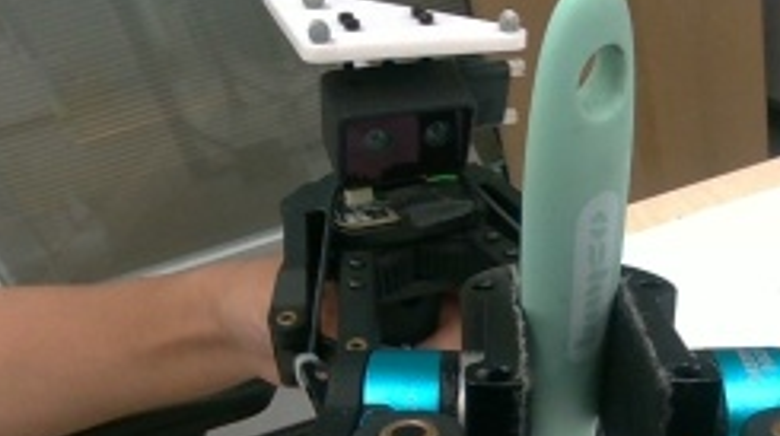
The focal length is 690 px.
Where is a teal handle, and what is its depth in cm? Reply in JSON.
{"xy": [581, 122], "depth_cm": 8.1}
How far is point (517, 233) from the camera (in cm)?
22.2
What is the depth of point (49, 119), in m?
2.224
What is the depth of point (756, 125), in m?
1.945
